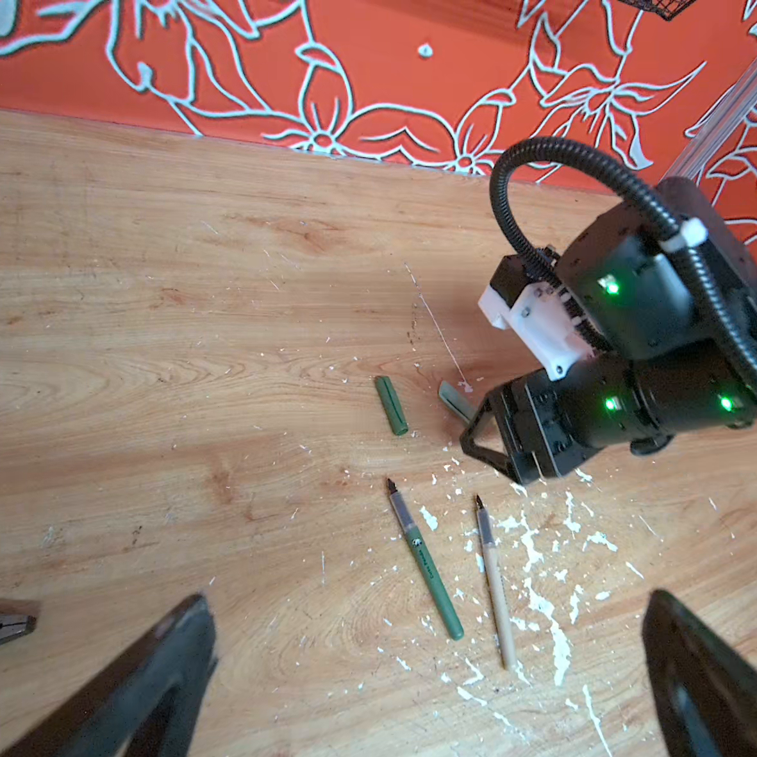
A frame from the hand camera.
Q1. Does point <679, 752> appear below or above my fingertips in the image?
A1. Below.

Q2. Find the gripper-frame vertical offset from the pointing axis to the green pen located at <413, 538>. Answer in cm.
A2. 17.9 cm down.

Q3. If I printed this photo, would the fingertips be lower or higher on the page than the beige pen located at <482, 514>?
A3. Lower.

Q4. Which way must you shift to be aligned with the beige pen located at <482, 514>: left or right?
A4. Right.

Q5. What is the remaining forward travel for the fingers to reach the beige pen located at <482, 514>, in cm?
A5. 22.3 cm.

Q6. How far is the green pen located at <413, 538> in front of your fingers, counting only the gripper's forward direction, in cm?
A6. 19.1 cm.

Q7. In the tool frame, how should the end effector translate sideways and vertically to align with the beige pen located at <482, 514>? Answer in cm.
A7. 5.7 cm right / 18.7 cm down.

